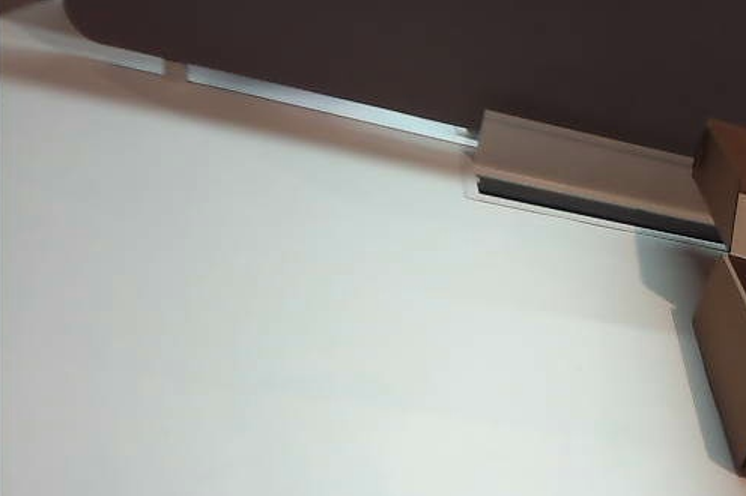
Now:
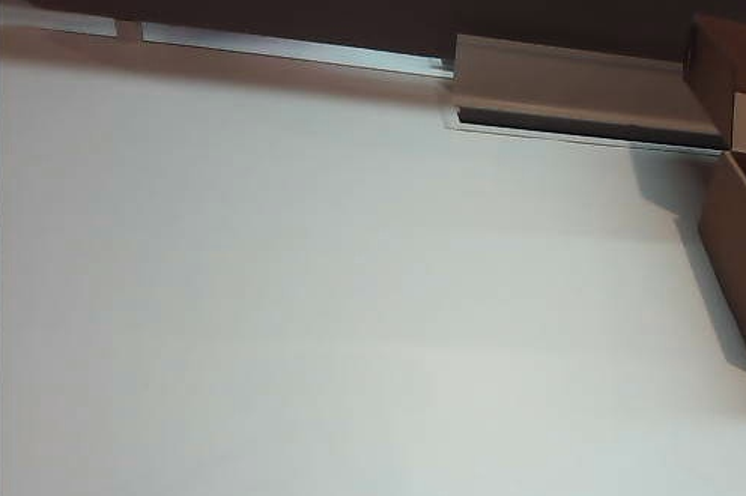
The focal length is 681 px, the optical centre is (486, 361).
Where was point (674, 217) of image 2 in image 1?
[672, 308]
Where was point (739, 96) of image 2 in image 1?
[742, 199]
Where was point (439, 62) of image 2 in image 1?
[465, 131]
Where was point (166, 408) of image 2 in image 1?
[182, 456]
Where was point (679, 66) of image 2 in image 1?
[689, 161]
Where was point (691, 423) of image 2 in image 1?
out of view
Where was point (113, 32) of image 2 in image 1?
[160, 70]
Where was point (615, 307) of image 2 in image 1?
[609, 393]
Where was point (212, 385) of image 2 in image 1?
[227, 437]
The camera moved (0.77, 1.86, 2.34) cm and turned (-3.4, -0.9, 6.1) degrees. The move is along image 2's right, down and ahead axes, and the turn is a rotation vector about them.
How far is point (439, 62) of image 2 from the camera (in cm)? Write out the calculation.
In image 1: (465, 131)
Lens distortion: small
Corrected for the turn = (465, 131) rotated by (3.4, 0.9, -6.1) degrees = (448, 88)
Parallax in y = 88 - 62 = 26 px
Pixels from centre = 88 - 361 = -273 px
Depth = (focal length × move down - pixels from centre × move ahead) / parallax = (681 × 1.86 - (-273) × 2.34) / 26 = (1266.66 - (-638.82)) / 26 = 1905.48 / 26 = 73.3 cm
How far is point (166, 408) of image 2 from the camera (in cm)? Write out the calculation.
In image 1: (182, 456)
Lens distortion: small
Corrected for the turn = (182, 456) rotated by (3.4, 0.9, -6.1) degrees = (207, 445)
Parallax in x = 207 - 166 = 41 px
Pixels from centre = 207 - 486 = -279 px
Depth = (focal length × move right - pixels from centre × move ahead) / parallax = (681 × 0.77 - (-279) × 2.34) / 41 = (524.37 - (-652.86)) / 41 = 1177.23 / 41 = 28.7 cm
